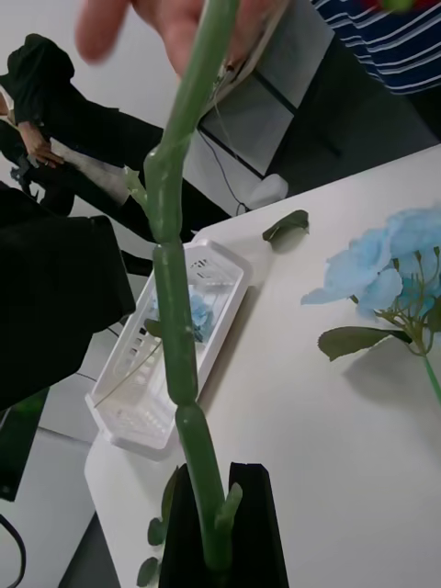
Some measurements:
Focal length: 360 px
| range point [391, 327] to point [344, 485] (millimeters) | 163 |
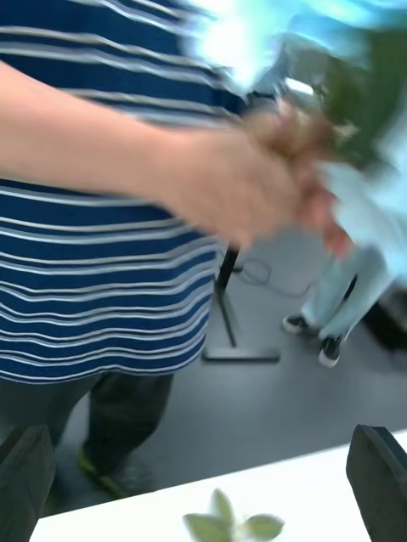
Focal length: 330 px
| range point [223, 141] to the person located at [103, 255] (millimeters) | 181 |
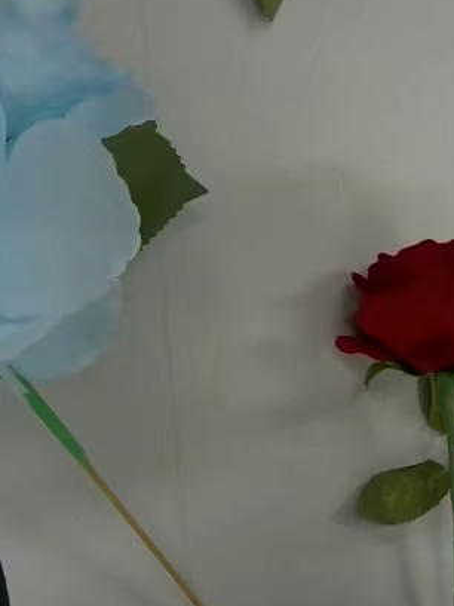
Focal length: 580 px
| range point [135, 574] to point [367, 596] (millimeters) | 125 |
